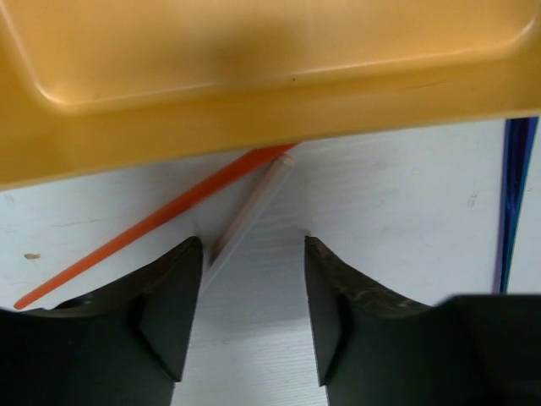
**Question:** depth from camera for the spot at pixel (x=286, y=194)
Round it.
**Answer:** 14 centimeters

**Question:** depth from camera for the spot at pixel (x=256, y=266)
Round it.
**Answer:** 16 centimeters

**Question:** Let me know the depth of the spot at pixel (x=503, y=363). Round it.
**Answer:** 3 centimeters

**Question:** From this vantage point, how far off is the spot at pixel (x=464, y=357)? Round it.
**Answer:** 3 centimeters

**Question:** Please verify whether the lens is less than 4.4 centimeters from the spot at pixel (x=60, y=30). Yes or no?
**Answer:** no

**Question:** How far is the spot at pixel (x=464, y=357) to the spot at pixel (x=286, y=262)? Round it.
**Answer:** 13 centimeters

